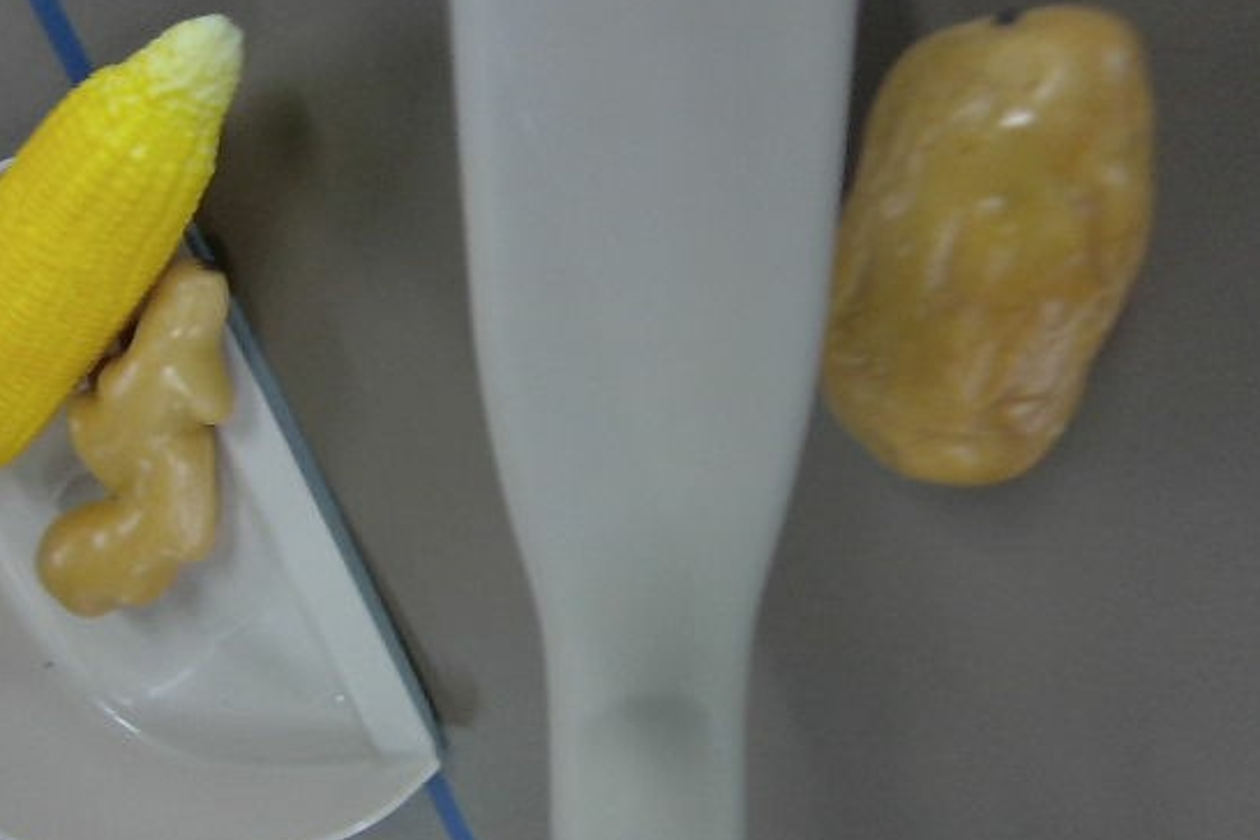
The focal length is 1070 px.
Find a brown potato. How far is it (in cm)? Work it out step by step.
Location: (988, 282)
Endpoints: (944, 482), (1039, 7)
Size in the image = sqrt((1039 - 944)^2 + (482 - 7)^2) = 484 px
True size ≈ 9.0 cm
Distance = focal length * true size / size in the image = 1070 * 9.0 / 484 = 19.9 cm
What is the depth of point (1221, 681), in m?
0.255
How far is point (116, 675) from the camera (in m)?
0.424
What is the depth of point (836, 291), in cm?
20.7
